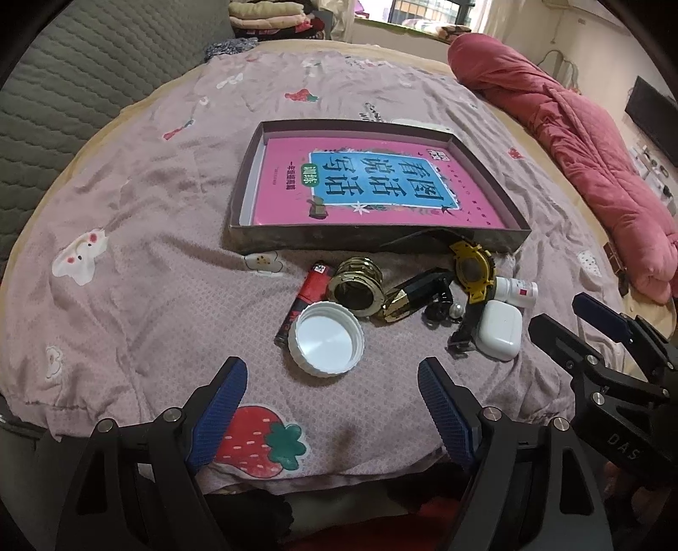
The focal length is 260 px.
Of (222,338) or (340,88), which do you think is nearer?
(222,338)

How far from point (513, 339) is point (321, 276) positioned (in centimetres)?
16.9

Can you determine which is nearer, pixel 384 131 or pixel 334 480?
pixel 334 480

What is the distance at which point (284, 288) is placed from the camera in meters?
0.201

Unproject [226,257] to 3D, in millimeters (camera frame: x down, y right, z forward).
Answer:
(-27, -89, 201)

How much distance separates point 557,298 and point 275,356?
0.304m

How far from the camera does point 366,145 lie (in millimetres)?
325

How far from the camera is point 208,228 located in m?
0.222

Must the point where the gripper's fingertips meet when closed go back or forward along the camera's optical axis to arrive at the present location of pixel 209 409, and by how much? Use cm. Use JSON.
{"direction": "back", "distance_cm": 5.6}

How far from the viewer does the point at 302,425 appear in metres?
0.154

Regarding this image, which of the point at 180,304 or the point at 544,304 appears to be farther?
the point at 544,304

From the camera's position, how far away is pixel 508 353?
176mm

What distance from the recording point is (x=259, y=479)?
141 mm

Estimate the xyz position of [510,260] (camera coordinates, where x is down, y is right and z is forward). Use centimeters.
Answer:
(-3.2, 18.8, 23.4)

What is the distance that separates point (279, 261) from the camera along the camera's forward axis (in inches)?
8.16

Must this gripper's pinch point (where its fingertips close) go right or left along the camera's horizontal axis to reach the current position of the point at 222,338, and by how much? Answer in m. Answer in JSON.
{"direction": "left", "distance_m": 0.079}

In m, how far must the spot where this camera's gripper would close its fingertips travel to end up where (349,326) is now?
0.054

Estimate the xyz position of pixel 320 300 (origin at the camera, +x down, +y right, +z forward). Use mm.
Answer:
(8, -11, 197)

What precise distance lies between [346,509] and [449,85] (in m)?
1.282

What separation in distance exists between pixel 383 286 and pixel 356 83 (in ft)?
1.856

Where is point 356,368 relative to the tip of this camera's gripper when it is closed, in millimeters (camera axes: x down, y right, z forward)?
(19, 15, 45)

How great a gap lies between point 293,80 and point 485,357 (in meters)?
0.663

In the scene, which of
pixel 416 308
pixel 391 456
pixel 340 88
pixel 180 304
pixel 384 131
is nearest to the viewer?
pixel 391 456

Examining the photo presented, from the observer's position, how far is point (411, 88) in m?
0.515

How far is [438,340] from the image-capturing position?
193 millimetres

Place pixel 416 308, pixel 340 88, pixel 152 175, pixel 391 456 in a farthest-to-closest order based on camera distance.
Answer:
pixel 340 88 > pixel 152 175 > pixel 416 308 > pixel 391 456

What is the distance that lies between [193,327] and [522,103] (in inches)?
44.64
